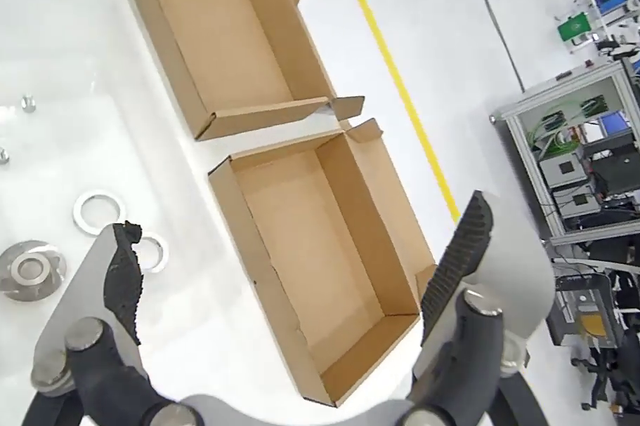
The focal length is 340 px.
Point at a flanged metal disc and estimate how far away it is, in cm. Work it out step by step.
Location: (31, 269)
Endpoints: (30, 240), (30, 301)
Size in pixels = 301 - 240 = 61 px
Actual size ≈ 5.7 cm
Distance = focal length · actual size / size in pixels = 340 · 5.7 / 61 = 31.8 cm
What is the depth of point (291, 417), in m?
0.426
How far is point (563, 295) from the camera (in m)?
2.498
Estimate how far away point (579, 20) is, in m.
5.073
